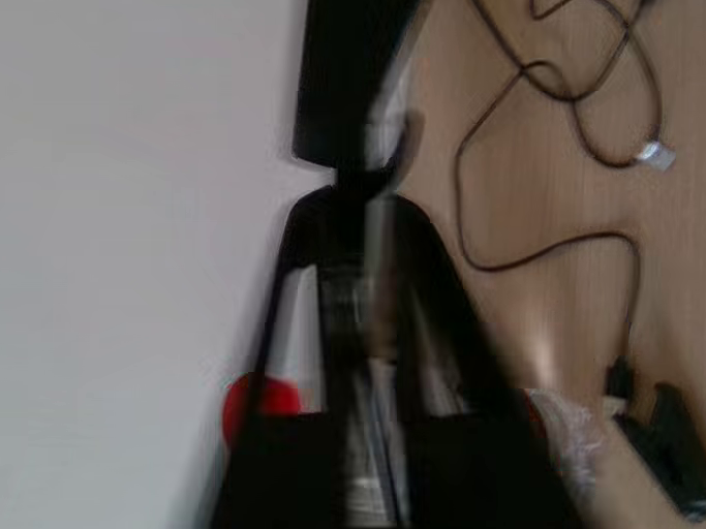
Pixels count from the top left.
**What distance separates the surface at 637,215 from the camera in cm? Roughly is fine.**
About 41 centimetres.

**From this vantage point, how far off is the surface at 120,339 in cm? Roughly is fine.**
About 42 centimetres.

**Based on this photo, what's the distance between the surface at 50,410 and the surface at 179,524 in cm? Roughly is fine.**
About 12 centimetres.

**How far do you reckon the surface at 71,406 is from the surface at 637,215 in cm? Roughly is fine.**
About 36 centimetres.

